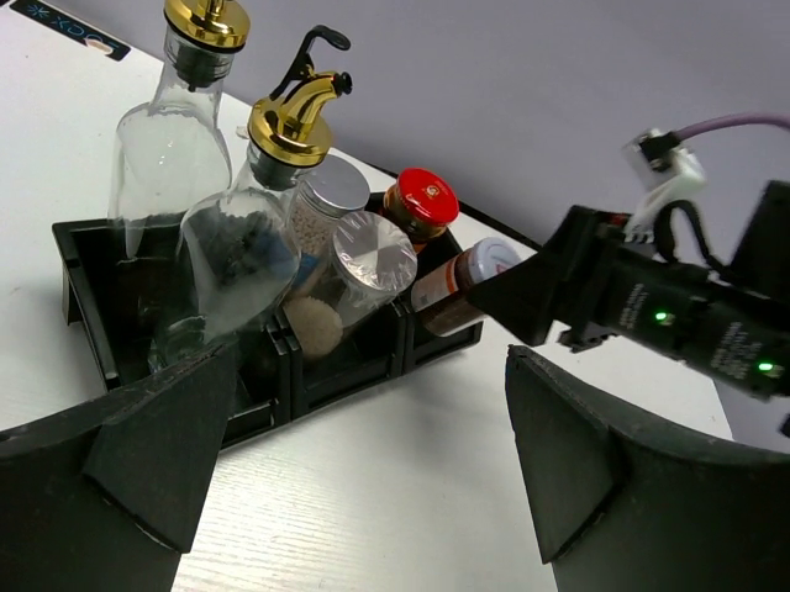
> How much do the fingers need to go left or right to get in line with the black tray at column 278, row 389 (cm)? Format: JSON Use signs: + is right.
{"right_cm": -7.5}
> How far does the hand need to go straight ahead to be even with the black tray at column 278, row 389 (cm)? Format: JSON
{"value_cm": 9.6}
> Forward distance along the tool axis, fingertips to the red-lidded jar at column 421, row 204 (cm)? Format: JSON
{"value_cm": 25.8}
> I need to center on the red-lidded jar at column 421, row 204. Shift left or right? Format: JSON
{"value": "right"}
